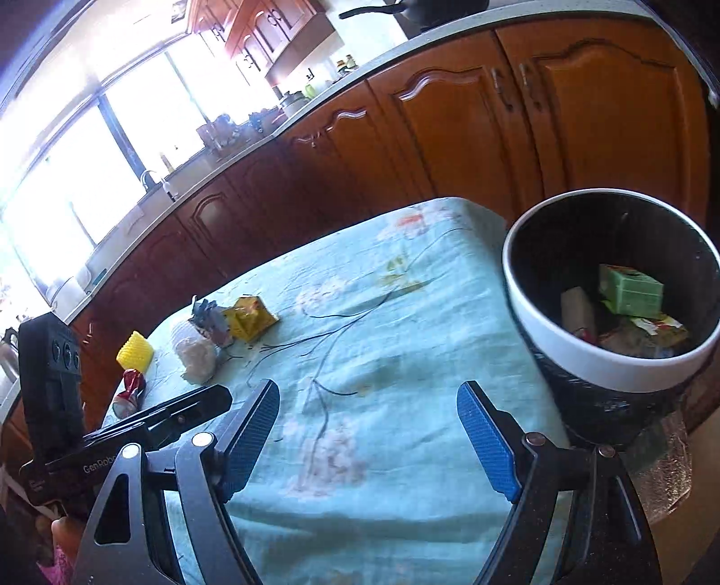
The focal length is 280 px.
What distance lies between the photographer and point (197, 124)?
4.856 feet

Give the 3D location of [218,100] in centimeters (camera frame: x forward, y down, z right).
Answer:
(149.9, -166.1, -117.5)

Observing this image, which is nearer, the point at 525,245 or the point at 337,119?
the point at 525,245

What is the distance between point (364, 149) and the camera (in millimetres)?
933

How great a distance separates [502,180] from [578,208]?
517 millimetres

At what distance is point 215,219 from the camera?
51.89 inches

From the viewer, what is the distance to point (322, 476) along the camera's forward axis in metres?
0.153

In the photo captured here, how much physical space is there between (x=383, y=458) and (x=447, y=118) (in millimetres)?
777

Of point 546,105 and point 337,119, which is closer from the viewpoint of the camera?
point 546,105

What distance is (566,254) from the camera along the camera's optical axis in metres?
0.224

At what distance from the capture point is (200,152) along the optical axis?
1.451m

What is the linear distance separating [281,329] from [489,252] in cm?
23.7

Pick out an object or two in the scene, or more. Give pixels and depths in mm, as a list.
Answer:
- round bin (598,360): 103 mm

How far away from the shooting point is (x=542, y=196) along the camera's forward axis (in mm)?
561

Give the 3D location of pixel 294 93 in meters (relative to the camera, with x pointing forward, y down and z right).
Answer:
(1.261, -1.307, -0.433)

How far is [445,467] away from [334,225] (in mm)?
1633

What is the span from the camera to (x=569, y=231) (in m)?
0.213

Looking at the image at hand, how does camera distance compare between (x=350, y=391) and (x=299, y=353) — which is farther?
(x=299, y=353)
